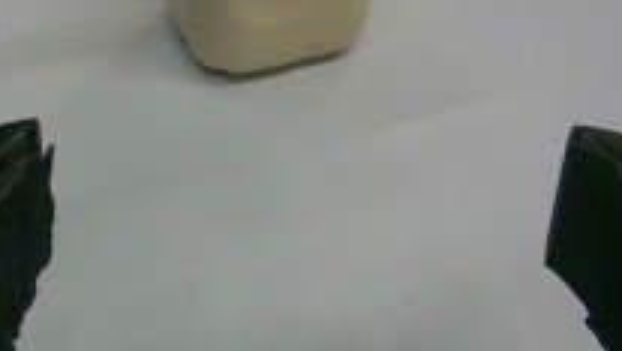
depth from camera for the point at (142, 250) -> Roughly 21.8 cm from the viewpoint.
depth from camera for the point at (419, 265) -> Roughly 22.4 cm from the viewpoint.
depth from camera for the point at (1, 19) -> Roughly 29.9 cm from the viewpoint.
depth from camera for the point at (533, 121) -> Roughly 27.7 cm from the viewpoint.
depth from camera for the point at (304, 274) -> Roughly 21.7 cm from the viewpoint.
depth from camera for the point at (458, 103) -> Roughly 28.1 cm from the viewpoint.
At what distance from the camera does the point at (518, 112) appear? -> 28.0 cm, roughly.
